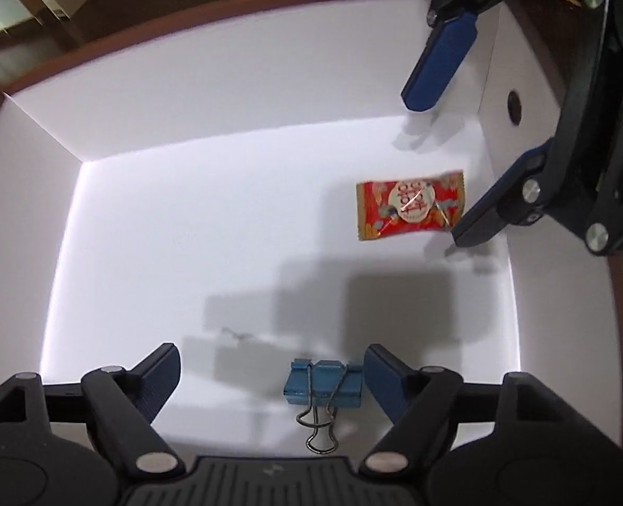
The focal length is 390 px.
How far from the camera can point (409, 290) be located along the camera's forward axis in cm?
22.5

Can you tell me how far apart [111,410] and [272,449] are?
0.155 metres

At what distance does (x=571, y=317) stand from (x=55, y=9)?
9.639ft

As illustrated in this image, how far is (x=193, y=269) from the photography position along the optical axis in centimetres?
25.2

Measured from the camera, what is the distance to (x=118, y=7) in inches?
69.51

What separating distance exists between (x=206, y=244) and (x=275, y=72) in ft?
0.398

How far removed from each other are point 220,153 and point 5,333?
0.210 meters

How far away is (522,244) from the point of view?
7.86 inches

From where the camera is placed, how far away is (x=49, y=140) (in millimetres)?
263

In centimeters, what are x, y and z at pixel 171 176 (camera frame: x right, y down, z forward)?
(-10.5, -5.8, 28.1)

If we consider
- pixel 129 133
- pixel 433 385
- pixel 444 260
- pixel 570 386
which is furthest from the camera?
pixel 129 133

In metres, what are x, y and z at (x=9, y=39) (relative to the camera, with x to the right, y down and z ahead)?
(-2.346, -1.737, 2.067)

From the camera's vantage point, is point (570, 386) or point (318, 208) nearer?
point (570, 386)

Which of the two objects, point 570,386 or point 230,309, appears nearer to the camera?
point 570,386

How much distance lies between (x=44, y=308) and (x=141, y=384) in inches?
8.71

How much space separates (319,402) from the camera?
202 mm

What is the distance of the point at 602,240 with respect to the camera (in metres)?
0.082

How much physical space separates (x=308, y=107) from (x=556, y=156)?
0.637ft

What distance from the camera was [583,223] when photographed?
0.092 metres

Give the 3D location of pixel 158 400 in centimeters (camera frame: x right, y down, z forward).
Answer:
(-4.8, 4.7, 11.2)

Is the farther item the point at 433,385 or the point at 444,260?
the point at 444,260

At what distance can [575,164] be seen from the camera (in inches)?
3.50

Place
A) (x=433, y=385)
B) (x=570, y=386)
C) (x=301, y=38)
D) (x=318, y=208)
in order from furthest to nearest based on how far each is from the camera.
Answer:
(x=318, y=208) → (x=301, y=38) → (x=570, y=386) → (x=433, y=385)
